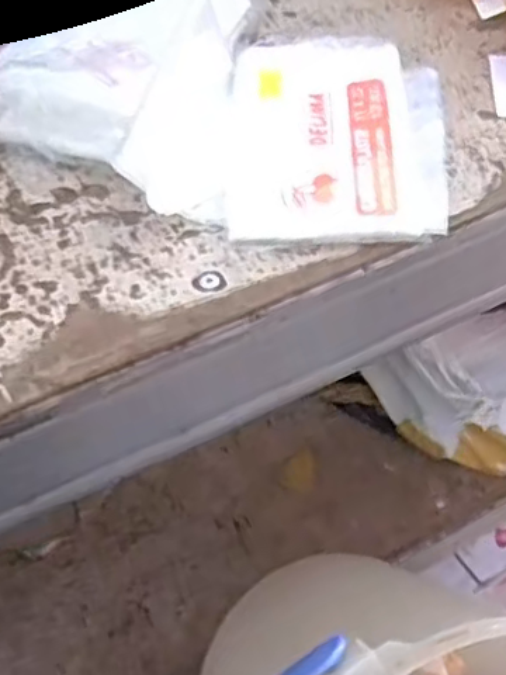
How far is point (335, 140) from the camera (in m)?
0.364
